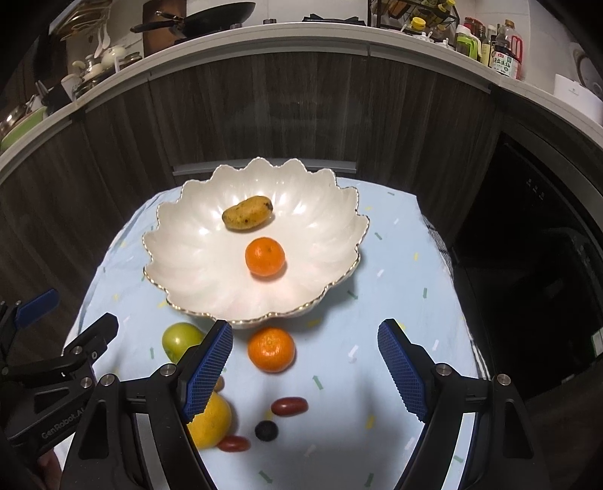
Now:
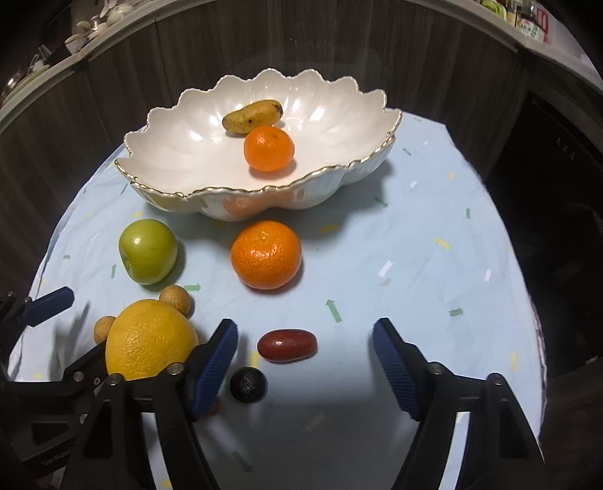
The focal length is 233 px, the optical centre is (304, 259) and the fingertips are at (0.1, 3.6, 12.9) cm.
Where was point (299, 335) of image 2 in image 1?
[296, 400]
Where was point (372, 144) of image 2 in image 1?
[346, 245]
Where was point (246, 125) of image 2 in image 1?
[243, 224]
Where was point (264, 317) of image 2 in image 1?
[273, 389]
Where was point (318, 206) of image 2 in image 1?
[305, 313]
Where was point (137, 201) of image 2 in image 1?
[159, 291]
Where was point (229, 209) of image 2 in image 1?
[245, 326]
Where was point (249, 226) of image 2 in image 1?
[258, 332]
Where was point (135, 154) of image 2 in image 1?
[155, 257]
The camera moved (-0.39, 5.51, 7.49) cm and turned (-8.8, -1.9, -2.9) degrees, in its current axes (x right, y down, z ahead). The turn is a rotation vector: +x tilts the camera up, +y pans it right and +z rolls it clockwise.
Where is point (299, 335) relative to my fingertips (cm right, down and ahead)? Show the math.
Same point in image 1: (296, 400)
Lens distortion: too large to triangulate
Depth: about 12.4 cm
Right of the camera: about -0.3 cm
Down from the camera: about 4.2 cm
From the fingertips = (right, down, depth) - fingertips = (-0.3, 4.2, 12.4) - (0.1, 3.6, 12.9) = (-0.4, 0.6, -0.5) cm
Between the fingers? yes
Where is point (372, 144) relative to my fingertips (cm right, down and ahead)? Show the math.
Same point in image 1: (346, 245)
Lens distortion: too large to triangulate
Depth: about 18.6 cm
Right of the camera: about 6.2 cm
Down from the camera: about -10.4 cm
From the fingertips = (right, down, depth) - fingertips = (6.2, -10.4, 18.6) - (0.1, 3.6, 12.9) = (6.1, -14.0, 5.7) cm
Between the fingers? no
